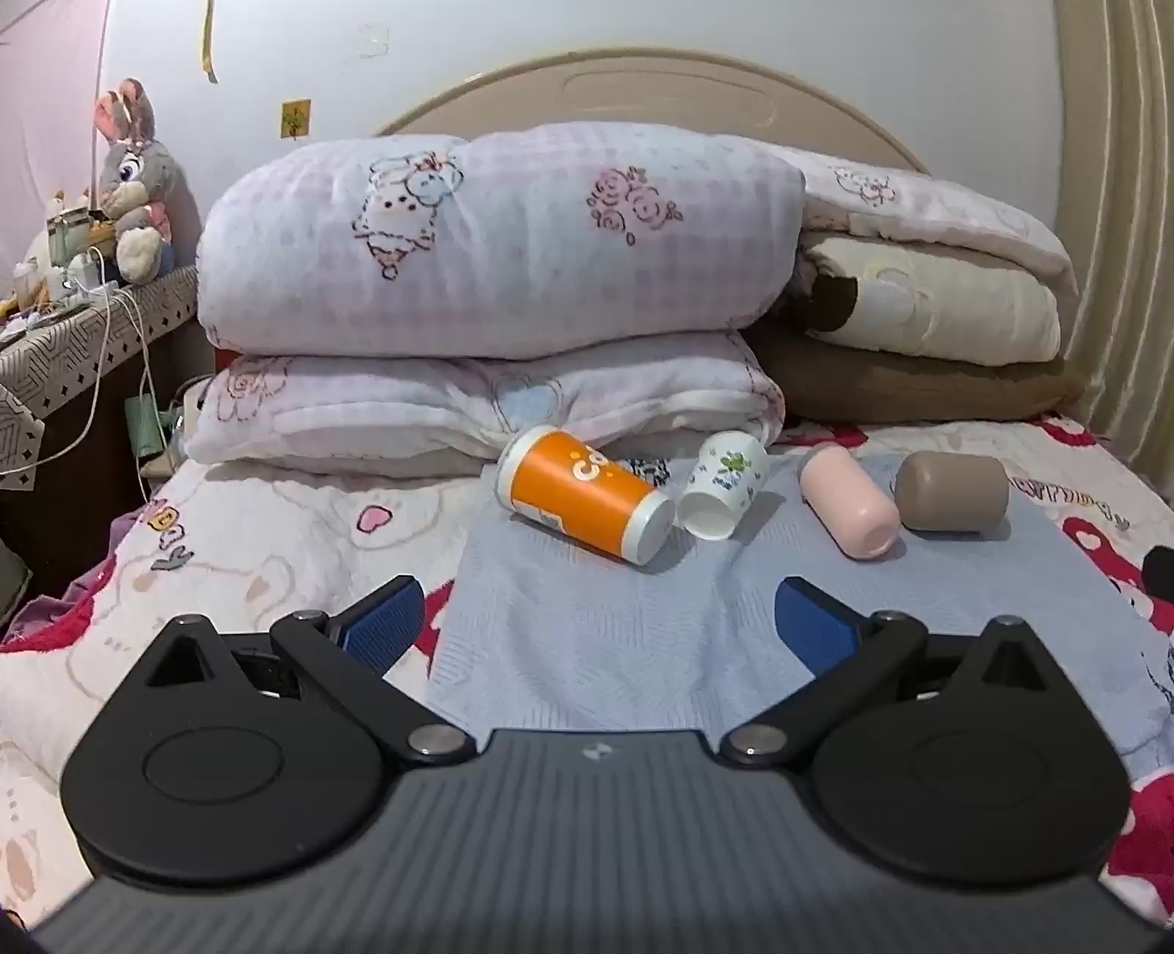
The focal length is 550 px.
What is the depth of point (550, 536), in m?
0.46
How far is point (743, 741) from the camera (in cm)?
6.1
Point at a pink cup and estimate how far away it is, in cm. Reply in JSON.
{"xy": [848, 503], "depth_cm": 42.0}
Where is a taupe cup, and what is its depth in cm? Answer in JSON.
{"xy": [951, 490], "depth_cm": 41.7}
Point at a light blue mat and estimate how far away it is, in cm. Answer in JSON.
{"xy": [610, 632], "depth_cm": 36.4}
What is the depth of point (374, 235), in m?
0.43
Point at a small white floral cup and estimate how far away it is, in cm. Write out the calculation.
Position in the image: (723, 485)
Opposite edges: (691, 534), (751, 434)
Apparent size = √((751 - 691)² + (534 - 434)²) = 117 px
True size ≈ 10.1 cm
Depth = focal length × true size / apparent size = 550 × 10.1 / 117 = 47.5 cm
